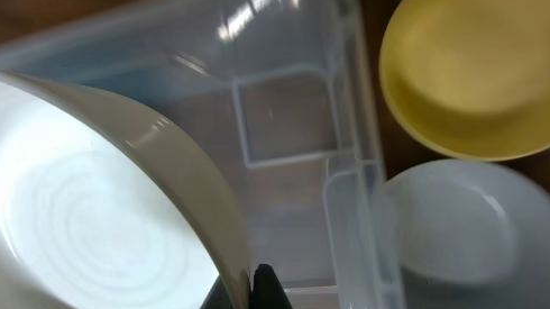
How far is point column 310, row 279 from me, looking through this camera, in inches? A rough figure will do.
around 11 inches

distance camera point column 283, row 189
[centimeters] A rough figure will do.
around 28 centimeters

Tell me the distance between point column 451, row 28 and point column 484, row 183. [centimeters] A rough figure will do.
around 11 centimeters

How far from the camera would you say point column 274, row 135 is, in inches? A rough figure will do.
around 11 inches

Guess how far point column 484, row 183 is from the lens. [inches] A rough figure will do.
around 10 inches

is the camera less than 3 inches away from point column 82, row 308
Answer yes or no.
no

